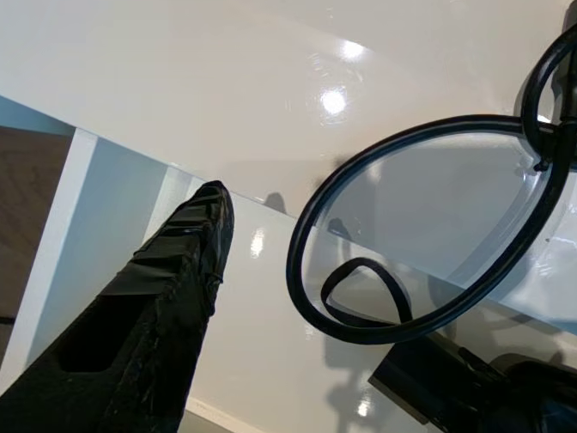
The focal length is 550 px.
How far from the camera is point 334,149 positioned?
0.172 metres

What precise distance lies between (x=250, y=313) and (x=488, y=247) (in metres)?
0.183

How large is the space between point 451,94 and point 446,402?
0.147 meters

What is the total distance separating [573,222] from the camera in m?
0.151

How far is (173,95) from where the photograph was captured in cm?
18.8

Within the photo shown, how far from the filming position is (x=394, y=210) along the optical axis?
6.56 inches

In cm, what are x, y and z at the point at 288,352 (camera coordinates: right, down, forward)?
(0.1, 7.6, 31.1)

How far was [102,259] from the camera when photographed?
0.304 meters

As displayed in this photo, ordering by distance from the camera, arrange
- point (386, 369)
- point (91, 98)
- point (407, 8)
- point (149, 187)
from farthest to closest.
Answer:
1. point (149, 187)
2. point (386, 369)
3. point (91, 98)
4. point (407, 8)

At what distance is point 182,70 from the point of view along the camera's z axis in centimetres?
18.7

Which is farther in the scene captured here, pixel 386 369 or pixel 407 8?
pixel 386 369

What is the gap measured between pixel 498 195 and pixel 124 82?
0.407 ft

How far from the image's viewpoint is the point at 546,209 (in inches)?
5.34

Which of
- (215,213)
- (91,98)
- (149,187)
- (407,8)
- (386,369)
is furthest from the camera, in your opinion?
(149,187)

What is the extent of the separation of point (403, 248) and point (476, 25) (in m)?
0.070

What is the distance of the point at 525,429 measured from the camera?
21.4 cm

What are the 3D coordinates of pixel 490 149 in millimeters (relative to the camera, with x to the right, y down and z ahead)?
(60, -20, 158)

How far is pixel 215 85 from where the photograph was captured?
183mm

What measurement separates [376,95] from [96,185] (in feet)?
0.518

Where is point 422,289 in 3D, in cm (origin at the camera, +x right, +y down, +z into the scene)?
(6.8, 3.7, 27.6)

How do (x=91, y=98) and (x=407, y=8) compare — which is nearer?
(x=407, y=8)

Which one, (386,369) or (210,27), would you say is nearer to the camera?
(210,27)
